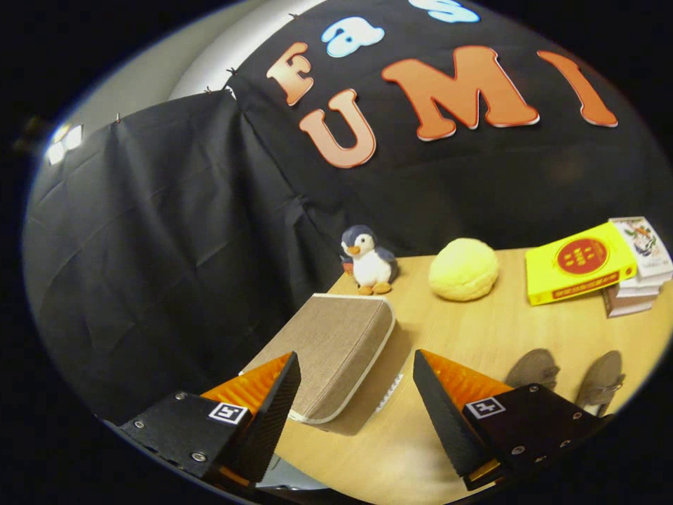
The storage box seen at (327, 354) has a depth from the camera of 12.4 in.
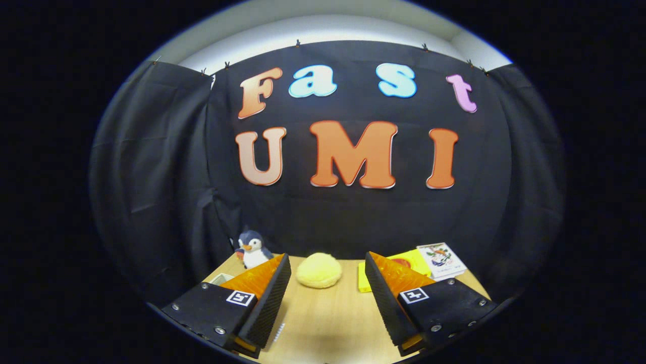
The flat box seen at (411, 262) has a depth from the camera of 21.0 in.
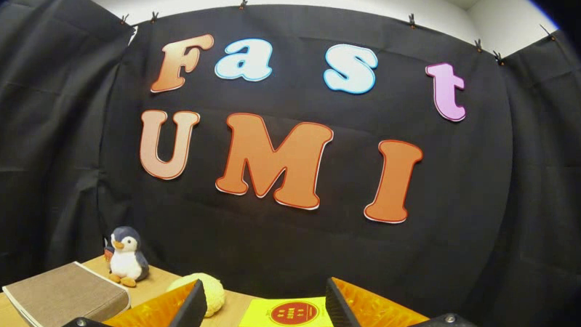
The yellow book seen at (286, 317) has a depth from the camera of 20.3 in.
